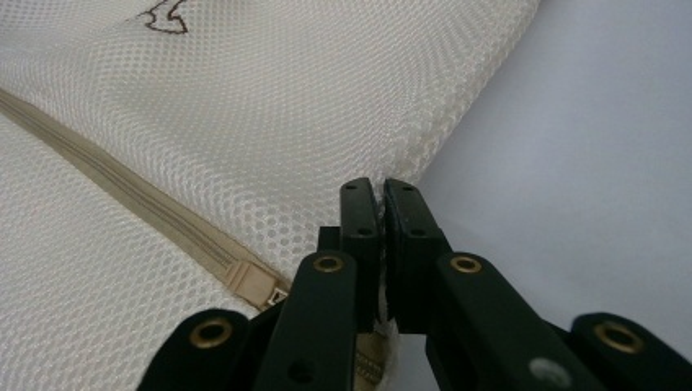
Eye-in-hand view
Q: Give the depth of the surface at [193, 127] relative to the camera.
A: Approx. 0.172 m
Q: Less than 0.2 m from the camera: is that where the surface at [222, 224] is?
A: Yes
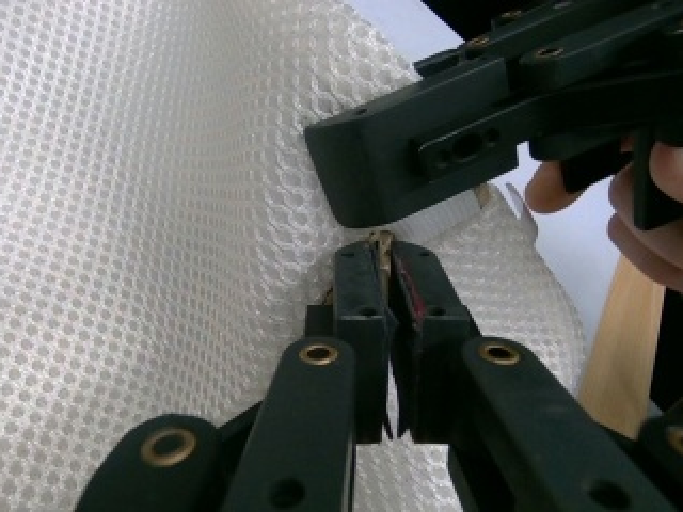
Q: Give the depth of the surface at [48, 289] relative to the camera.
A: Approx. 0.149 m
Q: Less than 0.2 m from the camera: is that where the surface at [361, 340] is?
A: Yes
